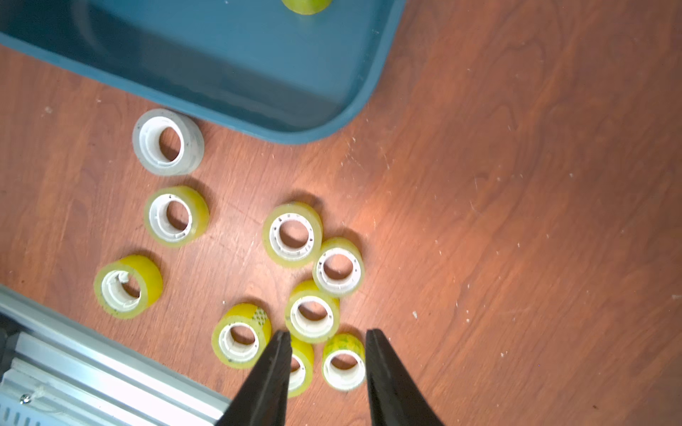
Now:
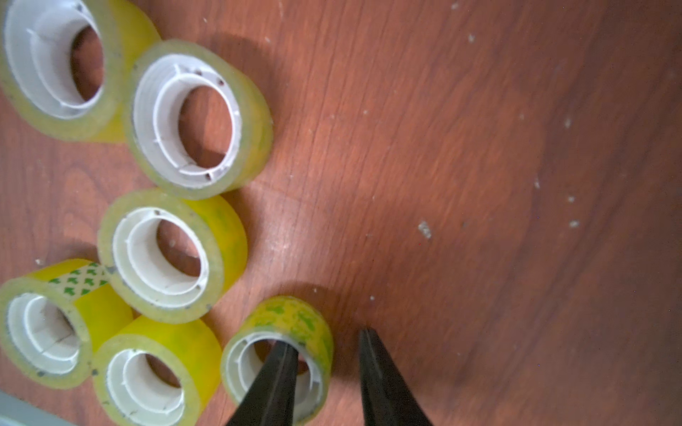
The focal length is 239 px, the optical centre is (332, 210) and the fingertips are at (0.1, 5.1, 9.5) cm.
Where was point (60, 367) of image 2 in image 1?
[239, 357]
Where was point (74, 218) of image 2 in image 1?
[253, 285]
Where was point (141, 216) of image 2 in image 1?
[307, 298]
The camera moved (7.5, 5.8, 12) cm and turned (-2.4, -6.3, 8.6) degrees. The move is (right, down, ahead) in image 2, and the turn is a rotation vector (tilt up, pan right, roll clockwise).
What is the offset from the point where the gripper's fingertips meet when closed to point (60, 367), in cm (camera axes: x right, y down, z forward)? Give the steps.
Same point in image 1: (239, 357)
Lens distortion: small
With the camera's turn undone = (239, 357) rotated by (2.4, 6.3, -8.6) degrees = (291, 349)
Disparity in x = 291 - 60 = 231 px
Pixels from centre = 291 - 332 = -41 px
Depth = (focal length * move right - pixels from centre * move ahead) / disparity = (239 * 7.5 - (-41) * 12) / 231 = (1792.5 - (-492)) / 231 = 2284.5 / 231 = 9.9 cm
Right of the camera ~ -11.3 cm
Down from the camera ~ 6.1 cm
Offset = (right, down, depth) - fingertips = (-11.3, 6.1, 9.9) - (0.1, 5.1, 9.5) = (-11.4, 1.0, 0.4) cm
Between the fingers? no
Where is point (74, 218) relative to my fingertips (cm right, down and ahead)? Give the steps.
Same point in image 1: (253, 285)
Lens distortion: small
With the camera's turn undone = (253, 285) rotated by (2.4, 6.3, -8.6) degrees = (293, 281)
Disparity in x = 293 - 74 = 219 px
Pixels from centre = 293 - 332 = -39 px
Depth = (focal length * move right - pixels from centre * move ahead) / disparity = (239 * 7.5 - (-39) * 12) / 219 = (1792.5 - (-468)) / 219 = 2260.5 / 219 = 10.3 cm
Right of the camera = (x - centre x) * depth / focal length = (74 - 332) * 10.3 / 239 = -11.1 cm
Down from the camera = (y - centre y) * depth / focal length = (218 - 210) * 10.3 / 239 = 0.3 cm
Offset = (right, down, depth) - fingertips = (-11.1, 0.3, 10.3) - (0.1, 5.1, 9.5) = (-11.2, -4.8, 0.8) cm
Between the fingers? no
